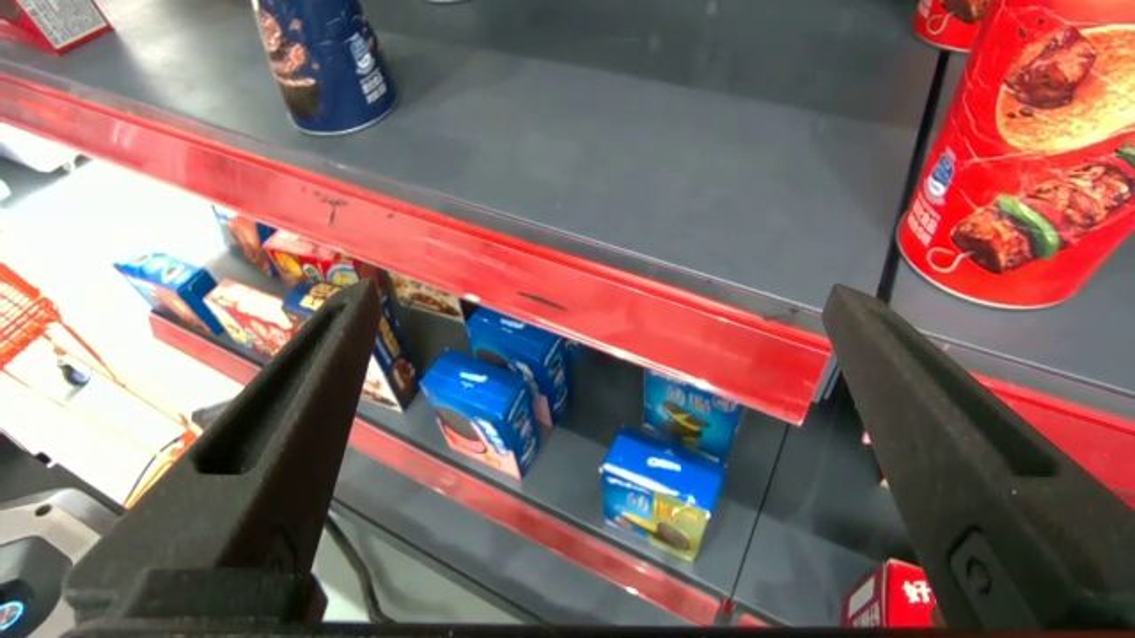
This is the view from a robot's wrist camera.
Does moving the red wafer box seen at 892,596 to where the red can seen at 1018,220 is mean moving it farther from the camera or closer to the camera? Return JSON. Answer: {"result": "closer"}
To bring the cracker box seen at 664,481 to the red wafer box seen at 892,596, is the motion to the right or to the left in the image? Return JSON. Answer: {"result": "right"}
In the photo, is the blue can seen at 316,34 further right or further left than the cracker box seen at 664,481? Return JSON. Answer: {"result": "left"}
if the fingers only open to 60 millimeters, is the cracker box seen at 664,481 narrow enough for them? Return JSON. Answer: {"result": false}
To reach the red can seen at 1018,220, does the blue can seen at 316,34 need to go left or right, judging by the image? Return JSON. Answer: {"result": "right"}
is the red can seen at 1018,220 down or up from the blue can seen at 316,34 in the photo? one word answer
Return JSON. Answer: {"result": "down"}
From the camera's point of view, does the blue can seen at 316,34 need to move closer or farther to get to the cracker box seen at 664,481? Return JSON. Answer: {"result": "farther"}
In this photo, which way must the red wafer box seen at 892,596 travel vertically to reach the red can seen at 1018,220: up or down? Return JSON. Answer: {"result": "up"}
